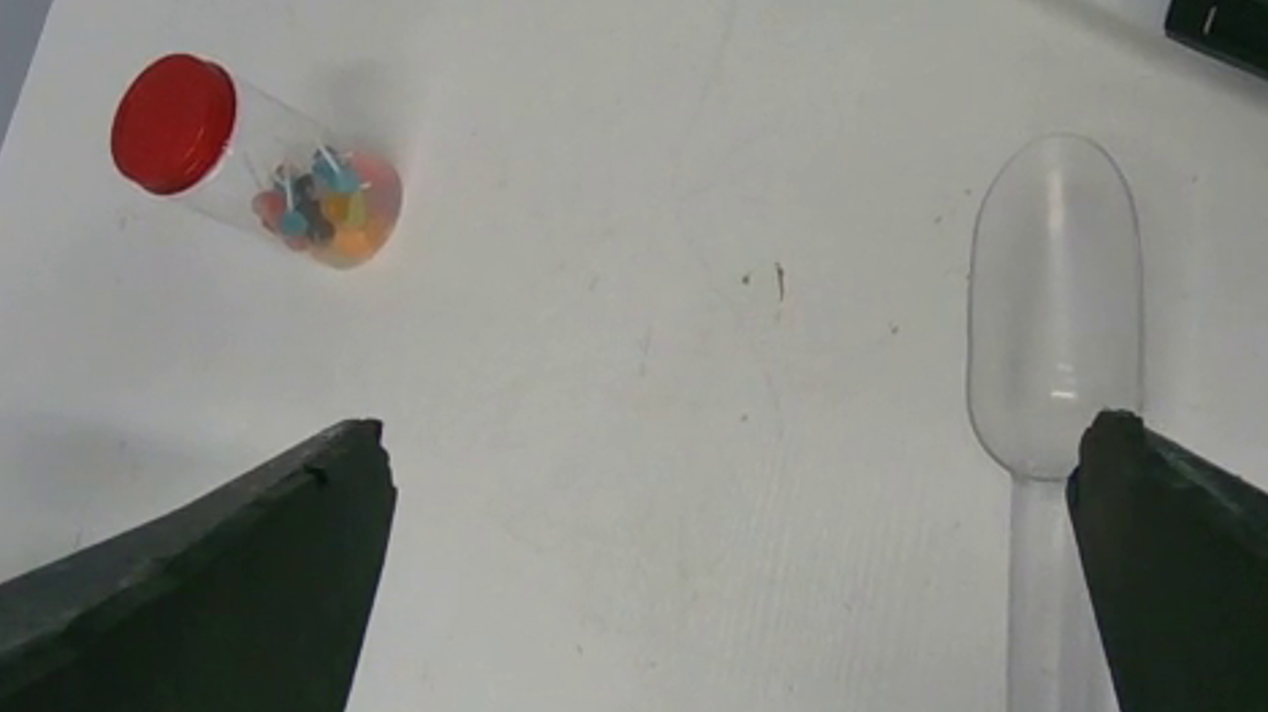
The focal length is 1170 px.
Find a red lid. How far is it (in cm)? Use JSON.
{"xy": [177, 112], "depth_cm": 51.4}
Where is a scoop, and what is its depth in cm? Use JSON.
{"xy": [1055, 236], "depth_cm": 41.6}
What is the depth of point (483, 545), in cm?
52.3
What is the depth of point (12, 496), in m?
0.682
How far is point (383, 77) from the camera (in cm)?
64.3
